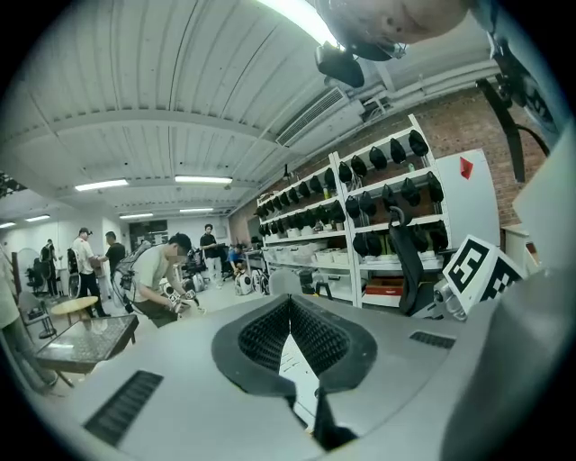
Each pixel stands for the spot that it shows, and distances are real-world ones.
A straight line from the point at x=264, y=204 to the point at x=291, y=248 would be 1.21 m long.
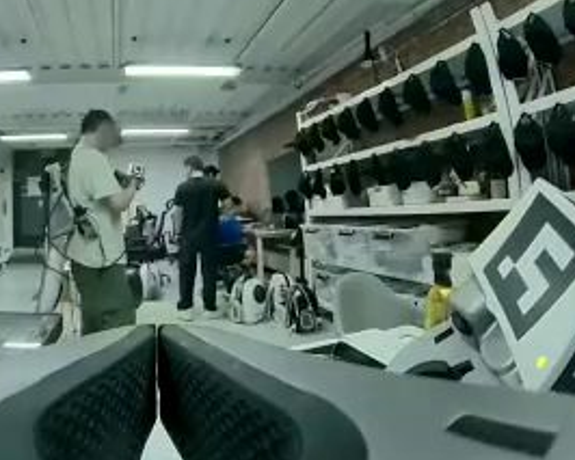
A straight line from the point at x=130, y=91 to the point at x=204, y=147 would be 1.78 m long.
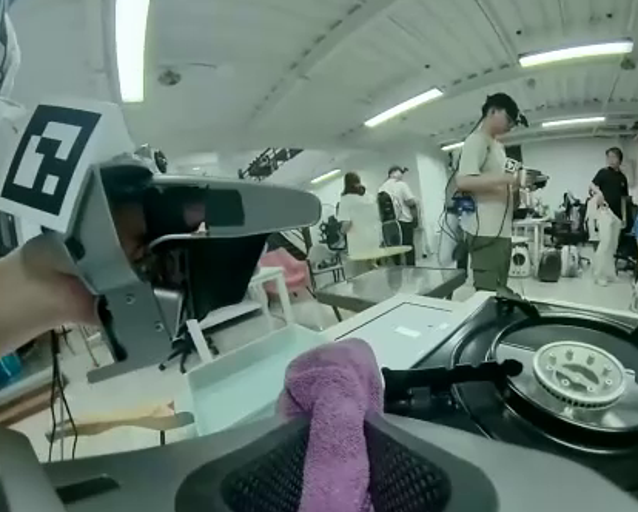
A straight line from the point at x=305, y=145 to the point at x=165, y=387 would be 4.54 m long.
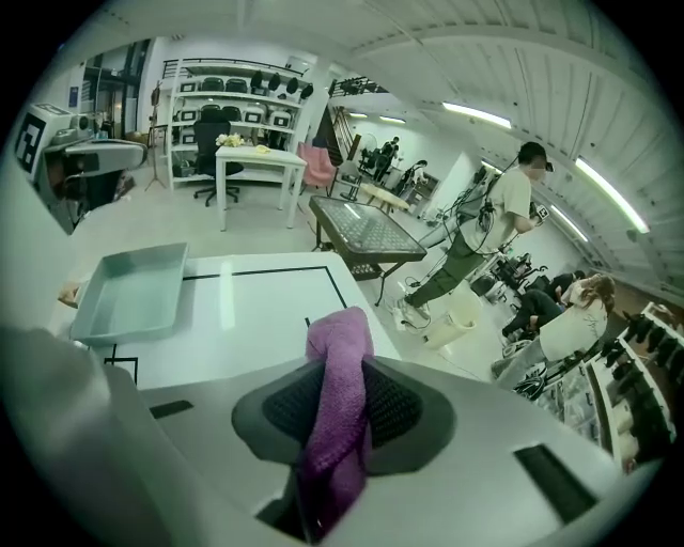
A straight line from the point at x=307, y=175 to the point at x=227, y=203 would be 1.47 m long.
